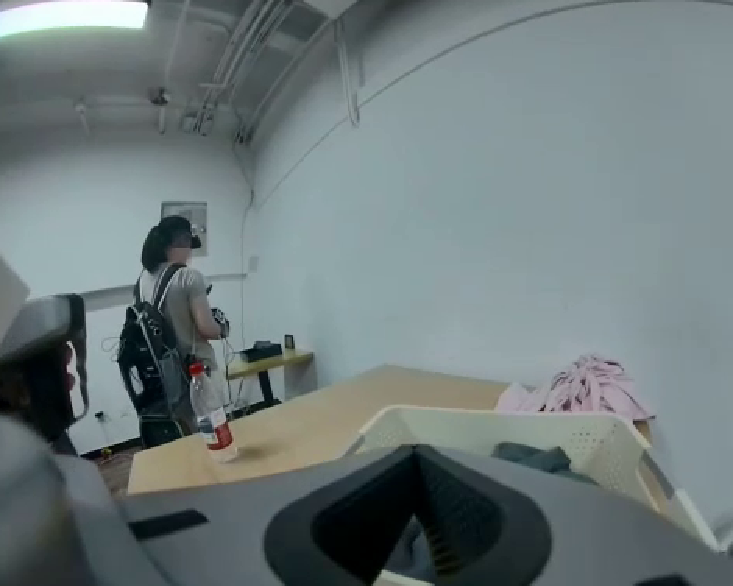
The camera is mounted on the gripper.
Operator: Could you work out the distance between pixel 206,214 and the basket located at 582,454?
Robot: 120.9 in
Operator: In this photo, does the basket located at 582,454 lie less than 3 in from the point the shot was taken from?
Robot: no
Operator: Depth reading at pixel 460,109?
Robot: 30.7 in
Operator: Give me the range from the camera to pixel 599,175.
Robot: 18.0 in
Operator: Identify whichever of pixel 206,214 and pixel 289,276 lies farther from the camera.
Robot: pixel 206,214
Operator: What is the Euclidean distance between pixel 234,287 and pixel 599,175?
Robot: 112.3 in
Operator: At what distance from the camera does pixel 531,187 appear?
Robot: 24.5 in
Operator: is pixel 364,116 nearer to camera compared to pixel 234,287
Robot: yes
